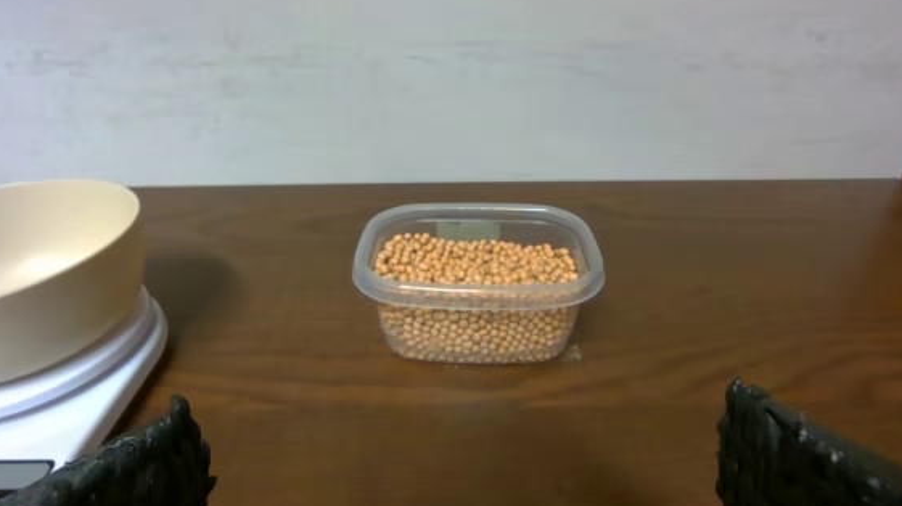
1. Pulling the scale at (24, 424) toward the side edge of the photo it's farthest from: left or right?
right
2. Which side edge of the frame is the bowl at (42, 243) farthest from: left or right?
right
